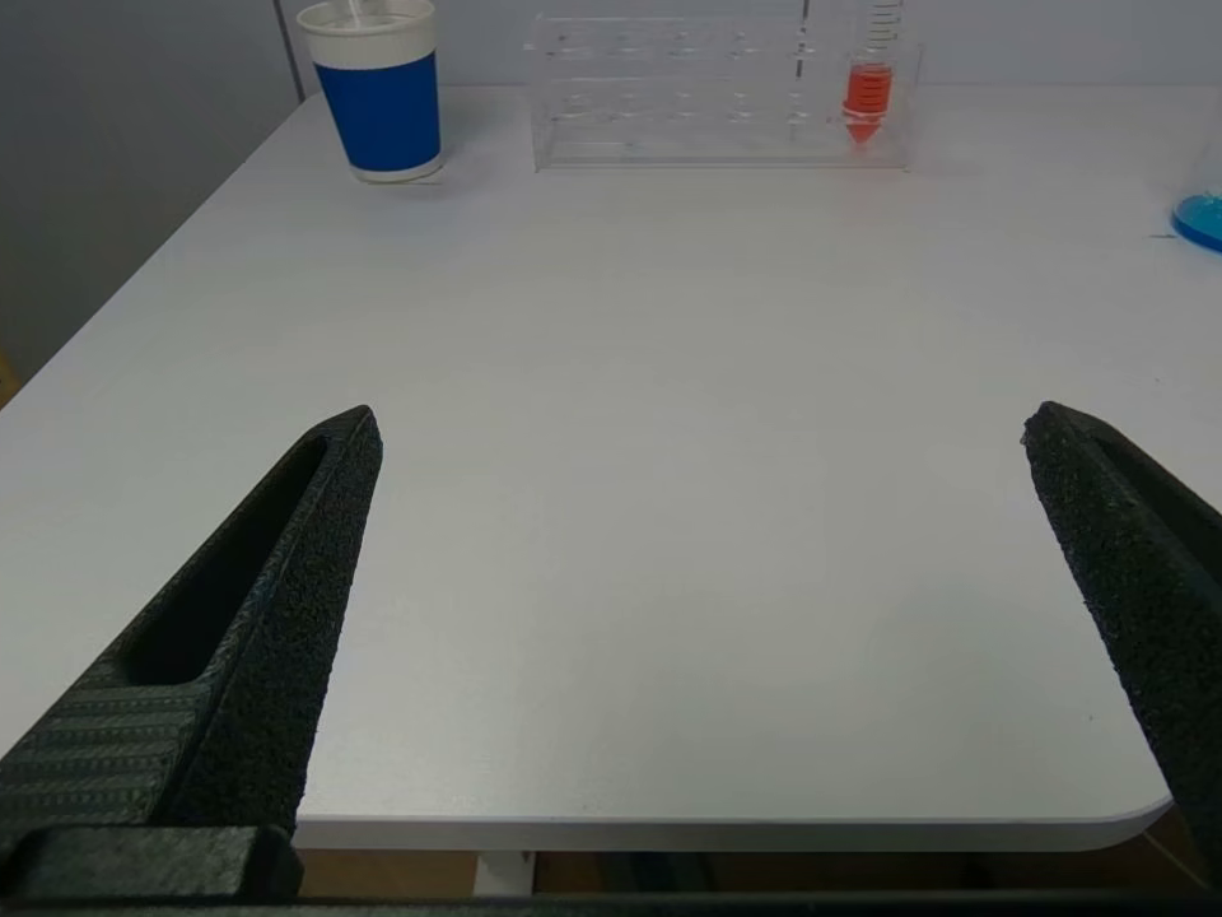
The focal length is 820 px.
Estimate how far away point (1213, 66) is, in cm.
65.2
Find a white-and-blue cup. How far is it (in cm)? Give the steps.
Location: (355, 46)
Opposite edges: (324, 93), (435, 87)
Apparent size = √((435 − 324)² + (93 − 87)²) = 111 px
Real size ≈ 6.4 cm
Depth = focal length × real size ÷ apparent size = 820 × 6.4 ÷ 111 = 47.3 cm
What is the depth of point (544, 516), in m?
0.290
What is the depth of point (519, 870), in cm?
21.6
